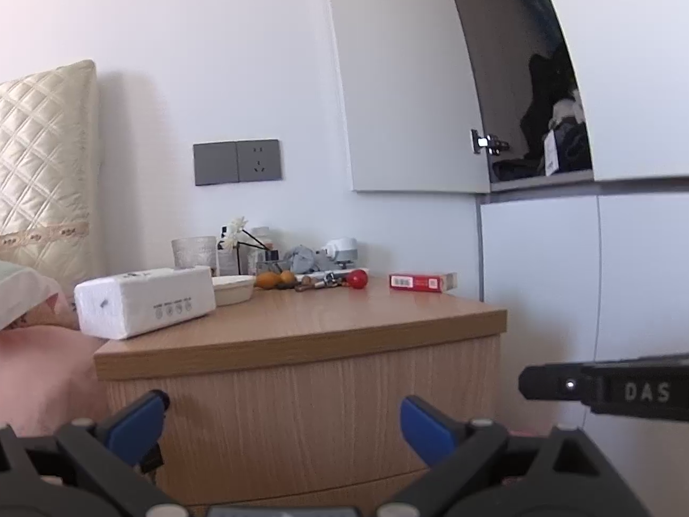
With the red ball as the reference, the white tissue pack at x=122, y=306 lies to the left in the picture.
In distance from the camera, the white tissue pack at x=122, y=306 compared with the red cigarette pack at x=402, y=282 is closer.
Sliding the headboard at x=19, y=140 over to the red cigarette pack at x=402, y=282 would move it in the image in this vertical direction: down.
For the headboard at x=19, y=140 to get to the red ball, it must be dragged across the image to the right.
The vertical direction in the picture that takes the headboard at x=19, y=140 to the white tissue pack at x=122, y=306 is down.
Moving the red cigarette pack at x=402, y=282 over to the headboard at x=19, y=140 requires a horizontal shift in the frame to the left.
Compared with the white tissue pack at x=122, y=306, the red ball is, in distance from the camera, farther.
